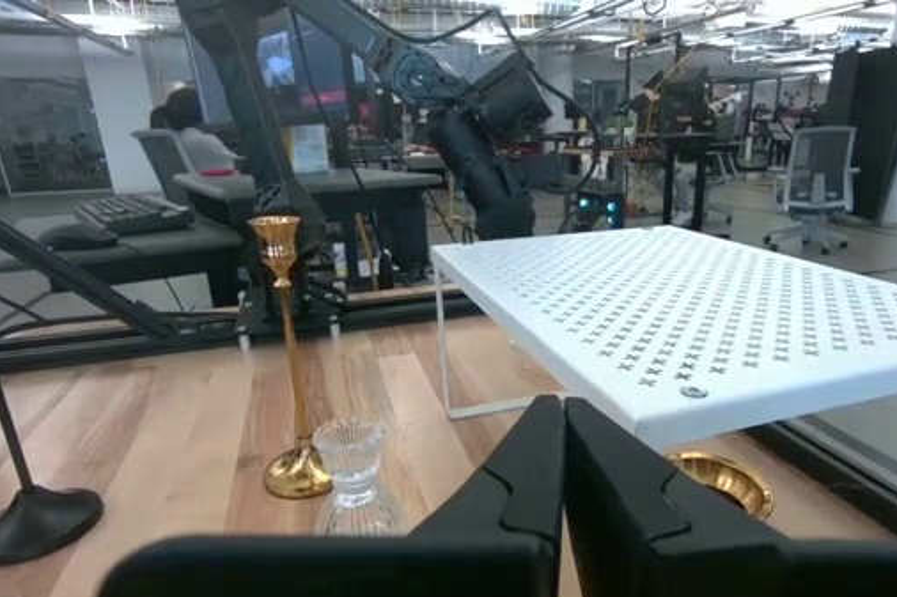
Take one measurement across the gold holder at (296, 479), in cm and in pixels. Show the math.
Physical size ~ 19.4 cm
Opposite edges: (281, 217), (298, 496)
Apparent size = sqrt((298 - 281)**2 + (496 - 217)**2) = 280 px
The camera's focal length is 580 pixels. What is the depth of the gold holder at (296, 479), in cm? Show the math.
Distance = focal length * physical size / apparent size = 580 * 19.4 / 280 = 40.2 cm
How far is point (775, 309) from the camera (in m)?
0.29
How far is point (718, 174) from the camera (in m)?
4.76
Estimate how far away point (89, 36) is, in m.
3.46
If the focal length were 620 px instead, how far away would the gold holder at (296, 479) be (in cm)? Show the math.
Distance = focal length * physical size / apparent size = 620 * 19.4 / 280 = 43.0 cm
